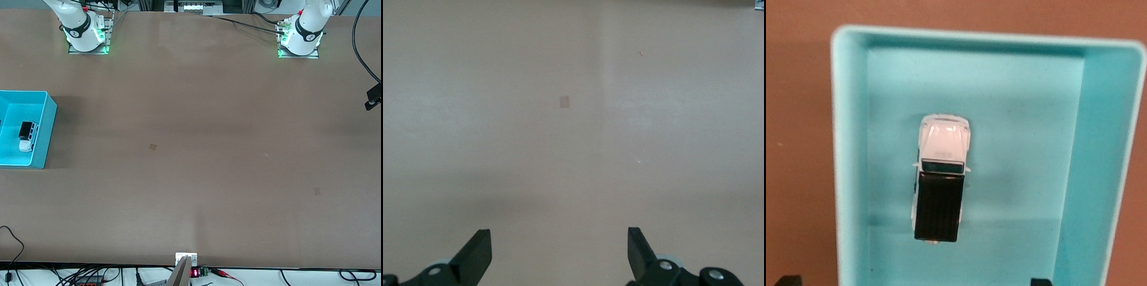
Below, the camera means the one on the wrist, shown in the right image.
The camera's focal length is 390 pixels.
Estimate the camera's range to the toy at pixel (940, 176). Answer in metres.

0.361 metres

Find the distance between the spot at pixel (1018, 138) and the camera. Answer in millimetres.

415 millimetres

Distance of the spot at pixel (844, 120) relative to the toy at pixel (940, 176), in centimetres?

10.2 centimetres

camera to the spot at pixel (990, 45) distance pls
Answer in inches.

14.8 inches

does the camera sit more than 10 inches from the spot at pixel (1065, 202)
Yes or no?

yes

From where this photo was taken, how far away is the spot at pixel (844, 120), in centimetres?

31.6 centimetres

